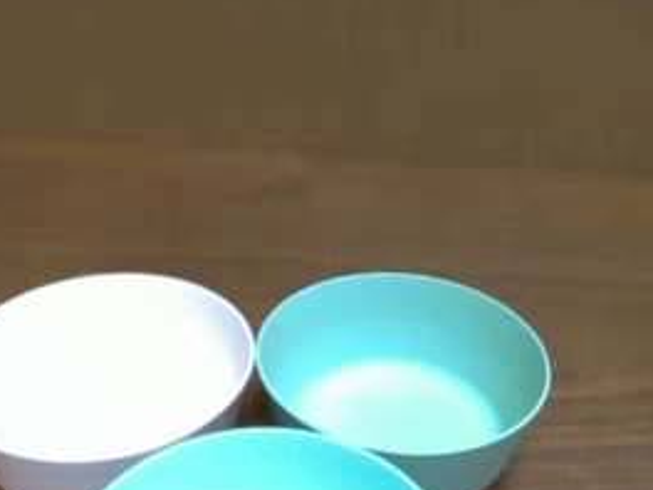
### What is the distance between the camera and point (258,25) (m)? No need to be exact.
around 0.58 m

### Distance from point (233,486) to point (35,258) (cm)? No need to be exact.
around 25 cm

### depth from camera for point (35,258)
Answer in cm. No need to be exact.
around 48 cm

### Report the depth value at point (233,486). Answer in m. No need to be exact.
around 0.28 m

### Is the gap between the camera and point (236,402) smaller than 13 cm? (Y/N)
N

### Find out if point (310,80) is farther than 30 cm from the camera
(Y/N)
Y

